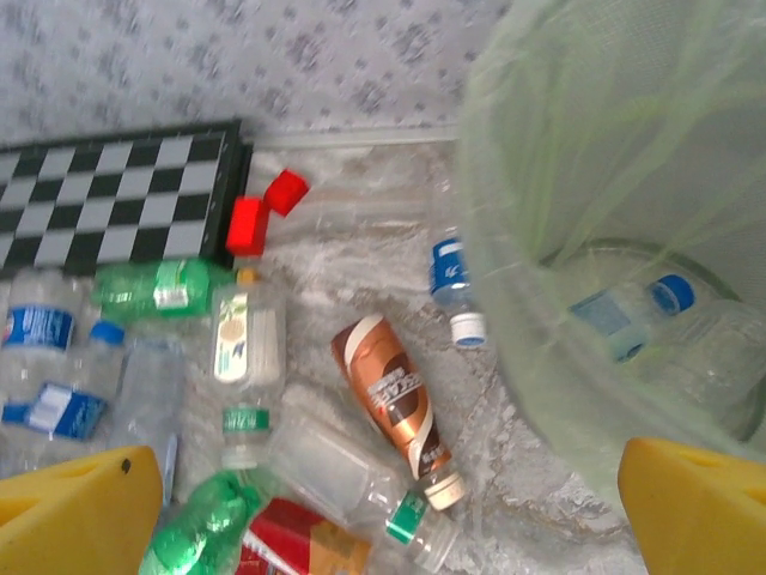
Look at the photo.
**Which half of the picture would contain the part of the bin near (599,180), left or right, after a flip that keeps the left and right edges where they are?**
Right

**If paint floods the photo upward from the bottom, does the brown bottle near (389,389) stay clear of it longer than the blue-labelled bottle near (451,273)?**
No

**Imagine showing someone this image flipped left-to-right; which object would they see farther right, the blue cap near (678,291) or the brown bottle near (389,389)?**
The brown bottle

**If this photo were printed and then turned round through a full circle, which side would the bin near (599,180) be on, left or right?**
Right

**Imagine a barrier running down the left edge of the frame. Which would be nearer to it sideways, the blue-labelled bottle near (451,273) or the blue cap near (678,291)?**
The blue-labelled bottle

